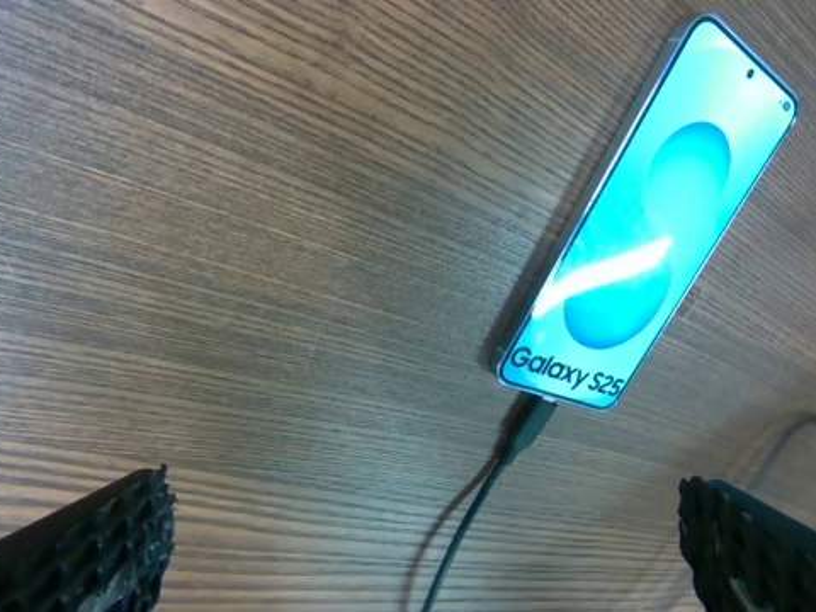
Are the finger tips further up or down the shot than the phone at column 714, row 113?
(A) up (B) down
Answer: B
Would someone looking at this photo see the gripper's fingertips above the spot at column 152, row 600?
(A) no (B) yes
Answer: B
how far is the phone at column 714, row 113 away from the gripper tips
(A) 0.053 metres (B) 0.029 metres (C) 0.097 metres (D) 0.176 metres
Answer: D
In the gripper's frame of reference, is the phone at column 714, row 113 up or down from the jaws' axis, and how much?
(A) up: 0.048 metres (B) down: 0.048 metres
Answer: A
